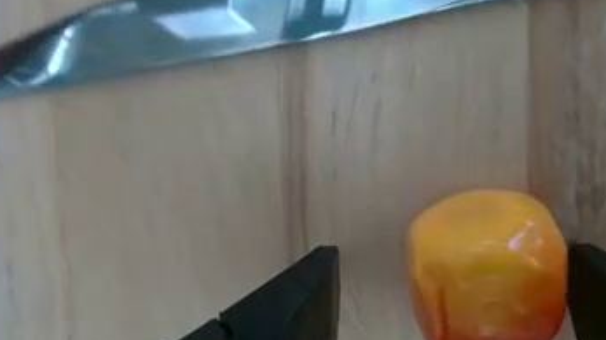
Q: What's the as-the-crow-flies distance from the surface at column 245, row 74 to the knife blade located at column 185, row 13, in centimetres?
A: 1.6
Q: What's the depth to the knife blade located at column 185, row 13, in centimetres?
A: 11.1
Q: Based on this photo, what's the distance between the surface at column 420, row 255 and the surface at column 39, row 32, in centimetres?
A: 8.5
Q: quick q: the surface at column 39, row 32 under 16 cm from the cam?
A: yes
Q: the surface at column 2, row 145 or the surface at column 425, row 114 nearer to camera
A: surface at column 425, row 114
